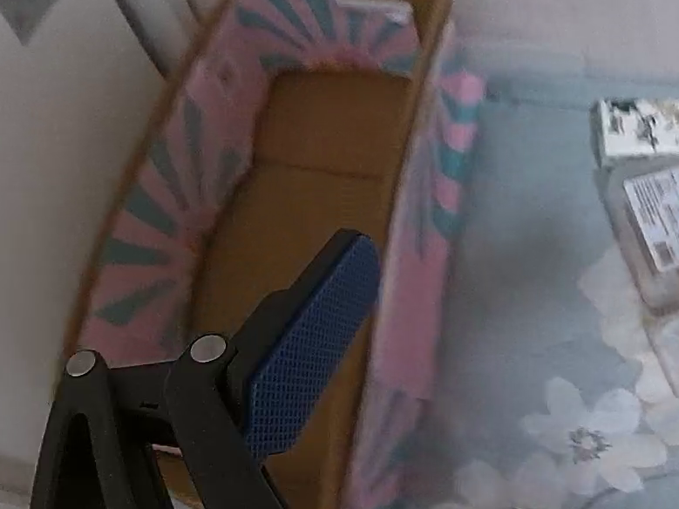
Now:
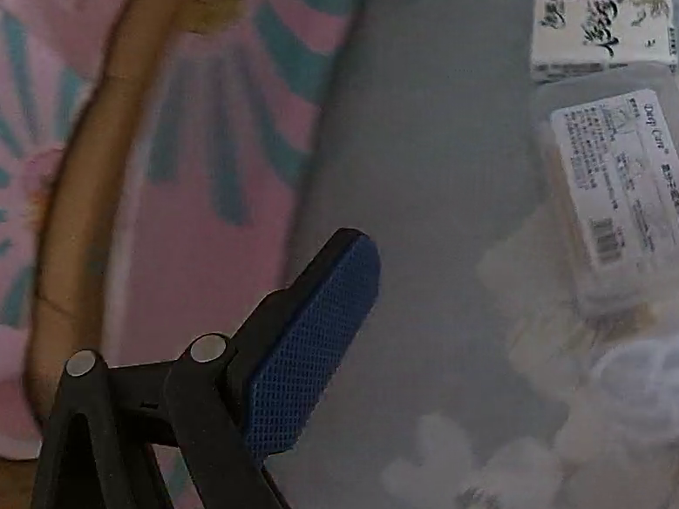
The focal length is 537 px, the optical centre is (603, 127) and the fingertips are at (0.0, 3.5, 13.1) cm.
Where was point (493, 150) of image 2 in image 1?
[584, 210]
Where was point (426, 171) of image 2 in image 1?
[541, 224]
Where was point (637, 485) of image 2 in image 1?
out of view
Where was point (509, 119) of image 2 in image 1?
[591, 190]
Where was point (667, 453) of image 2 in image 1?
out of view
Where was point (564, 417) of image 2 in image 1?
[640, 372]
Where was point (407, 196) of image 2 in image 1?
[529, 241]
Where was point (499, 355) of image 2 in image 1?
[595, 336]
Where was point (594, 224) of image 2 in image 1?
[656, 244]
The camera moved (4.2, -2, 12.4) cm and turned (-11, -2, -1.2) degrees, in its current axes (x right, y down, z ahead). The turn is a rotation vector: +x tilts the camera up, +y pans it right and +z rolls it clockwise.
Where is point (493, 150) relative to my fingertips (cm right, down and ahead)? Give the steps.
In image 1: (584, 210)
Lens distortion: small
Corrected for the turn = (584, 210) rotated by (11, 2, 1.2) degrees = (602, 106)
Shift in x = 602 - 493 = 109 px
Pixels from centre = 602 - 603 = -1 px
Depth = (focal length · move right - pixels from centre · move ahead) / shift = (537 · 4.2 - (-1) · 12.4) / 109 = (2255.4 - (-12.4)) / 109 = 2267.8 / 109 = 20.8 cm
Right of the camera = (x - centre x) · depth / focal length = (493 - 603) · 20.8 / 537 = -4.3 cm
Down from the camera = (y - centre y) · depth / focal length = (150 - 127) · 20.8 / 537 = 0.9 cm
From the fingertips = (right, down, depth) - fingertips = (-4.3, 0.9, 20.8) - (0.0, 3.5, 13.1) = (-4.3, -2.6, 7.7) cm
Between the fingers? no
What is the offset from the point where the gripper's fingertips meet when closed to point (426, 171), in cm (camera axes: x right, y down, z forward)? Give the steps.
In image 1: (541, 224)
Lens distortion: small
Corrected for the turn = (541, 224) rotated by (11, 2, 1.2) degrees = (560, 119)
Shift in x = 560 - 426 = 134 px
Pixels from centre = 560 - 603 = -43 px
Depth = (focal length · move right - pixels from centre · move ahead) / shift = (537 · 4.2 - (-43) · 12.4) / 134 = (2255.4 - (-533.2)) / 134 = 2788.6 / 134 = 20.8 cm
Right of the camera ≈ -7.1 cm
Down from the camera ≈ 1.8 cm
From the fingertips = (right, down, depth) - fingertips = (-7.1, 1.8, 20.8) - (0.0, 3.5, 13.1) = (-7.1, -1.7, 7.7) cm
Between the fingers? no
